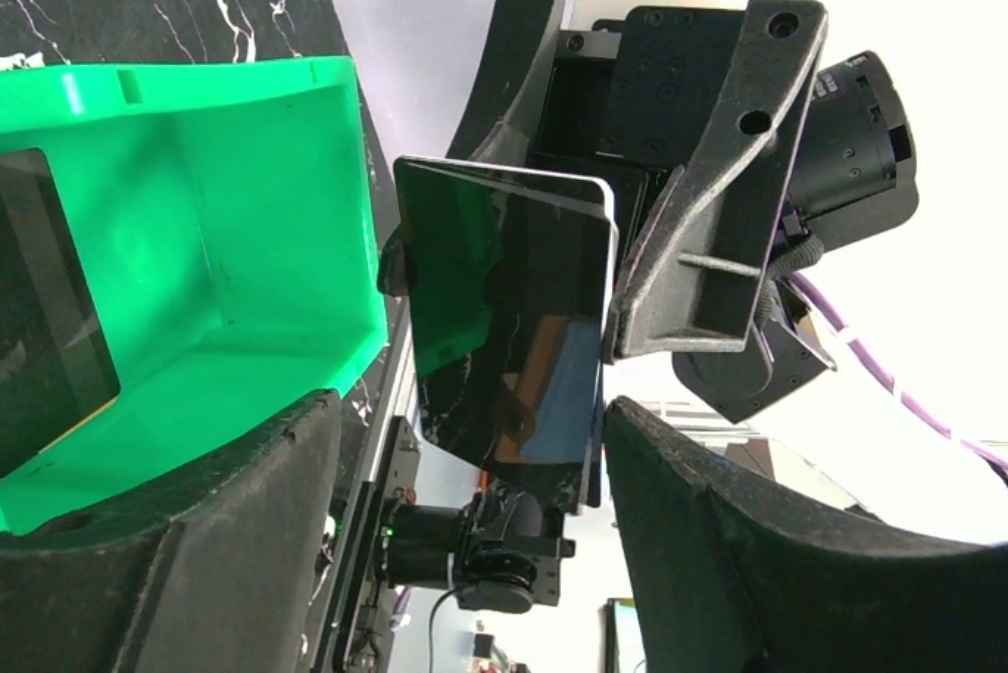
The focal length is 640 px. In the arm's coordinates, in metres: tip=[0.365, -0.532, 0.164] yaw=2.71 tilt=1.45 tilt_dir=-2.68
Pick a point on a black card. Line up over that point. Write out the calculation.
Black card: pixel (498, 290)
Spot straight below the gripper: (468, 401)
Error right in the image ≈ -0.003 m
Error up in the image ≈ 0.025 m
Image right, in the arm's axes = (cos(yaw), sin(yaw)) = (cos(2.71), sin(2.71)) = (-0.908, 0.418)
Image up, in the arm's axes = (-sin(yaw), cos(yaw)) = (-0.418, -0.908)
Move = error right * image right + error up * image up = -0.003 * (-0.908, 0.418) + 0.025 * (-0.418, -0.908) = (-0.008, -0.024) m
Goal = tip + move = (0.365, -0.532) + (-0.008, -0.024) = (0.357, -0.556) m
Distance to move = sqrt((-0.008)^2 + (-0.024)^2) = 0.025 m
Lined up before moving (within 0.02 m)? 0.025 >= 0.02, so no
